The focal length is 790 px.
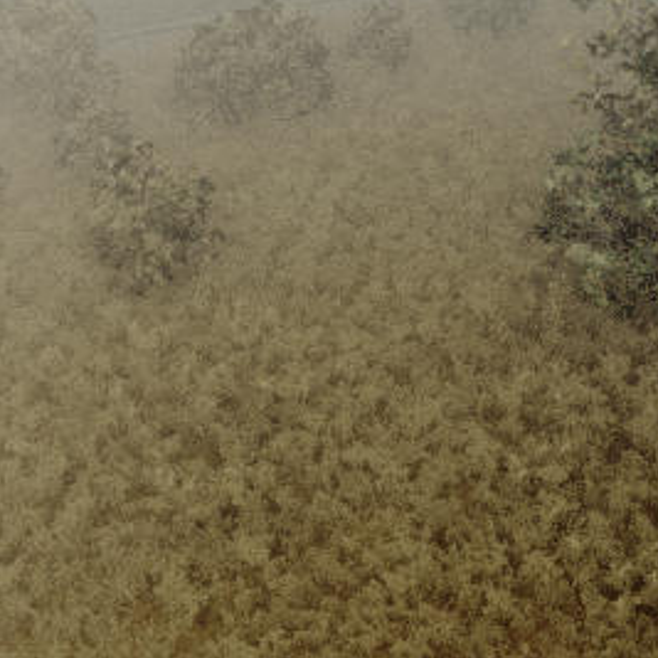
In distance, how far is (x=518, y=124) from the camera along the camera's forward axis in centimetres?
2208

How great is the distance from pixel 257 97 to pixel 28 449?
42.8ft

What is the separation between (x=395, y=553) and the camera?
472 inches

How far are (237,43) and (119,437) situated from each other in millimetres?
12950

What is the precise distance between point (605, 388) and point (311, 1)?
843 inches

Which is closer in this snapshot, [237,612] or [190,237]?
[237,612]

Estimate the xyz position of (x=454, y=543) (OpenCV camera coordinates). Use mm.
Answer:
(1856, 3116, 11813)

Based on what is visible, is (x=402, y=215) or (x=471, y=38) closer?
(x=402, y=215)

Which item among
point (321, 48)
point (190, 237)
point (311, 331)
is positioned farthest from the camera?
point (321, 48)

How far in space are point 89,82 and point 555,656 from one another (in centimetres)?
2047

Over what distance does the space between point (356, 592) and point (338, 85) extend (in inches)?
658

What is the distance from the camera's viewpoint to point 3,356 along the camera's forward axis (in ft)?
49.8

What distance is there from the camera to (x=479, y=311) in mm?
15771

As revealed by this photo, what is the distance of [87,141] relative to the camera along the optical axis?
19567 mm

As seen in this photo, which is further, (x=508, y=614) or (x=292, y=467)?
(x=292, y=467)

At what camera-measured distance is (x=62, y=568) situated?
38.8ft

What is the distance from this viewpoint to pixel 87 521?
12.4 m

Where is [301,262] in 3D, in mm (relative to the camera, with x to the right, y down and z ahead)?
(-569, -1465, 16694)

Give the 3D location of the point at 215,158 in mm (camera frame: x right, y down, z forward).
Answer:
(-3030, -4619, 20915)

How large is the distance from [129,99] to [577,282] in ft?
48.0

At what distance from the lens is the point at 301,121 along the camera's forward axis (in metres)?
22.3

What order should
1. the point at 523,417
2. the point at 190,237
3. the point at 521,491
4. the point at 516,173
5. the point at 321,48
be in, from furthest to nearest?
the point at 321,48 > the point at 516,173 > the point at 190,237 > the point at 523,417 > the point at 521,491

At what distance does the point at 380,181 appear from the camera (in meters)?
19.2
